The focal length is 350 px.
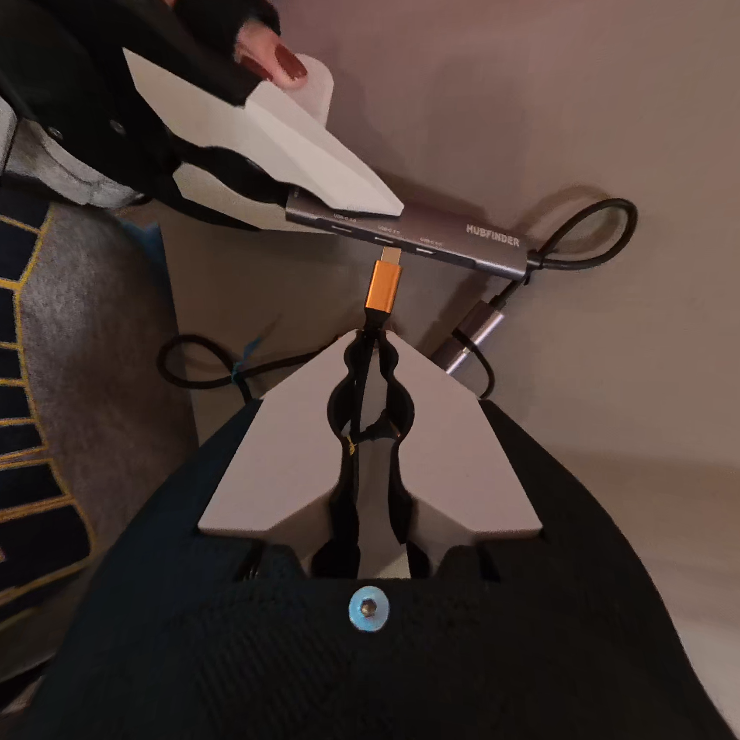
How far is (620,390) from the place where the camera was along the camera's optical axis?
164mm

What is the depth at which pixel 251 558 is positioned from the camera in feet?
0.201

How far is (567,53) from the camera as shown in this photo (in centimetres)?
16.9

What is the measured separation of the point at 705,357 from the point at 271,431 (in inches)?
7.45

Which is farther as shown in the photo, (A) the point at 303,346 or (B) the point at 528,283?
(A) the point at 303,346

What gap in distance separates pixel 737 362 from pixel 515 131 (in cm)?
14.7

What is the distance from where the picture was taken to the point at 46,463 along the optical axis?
0.653 feet

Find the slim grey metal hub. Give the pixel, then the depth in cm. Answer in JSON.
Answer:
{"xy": [411, 235], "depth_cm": 14.2}

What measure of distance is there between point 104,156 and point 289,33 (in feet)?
0.438

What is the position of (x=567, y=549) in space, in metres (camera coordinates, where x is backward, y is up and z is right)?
(-0.061, -0.031, 0.034)

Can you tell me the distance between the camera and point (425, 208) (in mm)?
147

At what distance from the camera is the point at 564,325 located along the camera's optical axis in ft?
0.557

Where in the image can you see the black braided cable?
(364, 380)

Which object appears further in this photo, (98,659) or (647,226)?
(647,226)

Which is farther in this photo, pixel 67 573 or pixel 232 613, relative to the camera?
pixel 67 573

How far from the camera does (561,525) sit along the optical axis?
65mm

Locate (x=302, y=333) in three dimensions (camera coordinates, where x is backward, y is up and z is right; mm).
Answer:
(-200, 21, -38)

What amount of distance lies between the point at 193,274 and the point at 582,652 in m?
0.237

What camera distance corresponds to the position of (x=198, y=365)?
0.705ft

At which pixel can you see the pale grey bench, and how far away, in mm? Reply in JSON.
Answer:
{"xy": [589, 81], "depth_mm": 167}
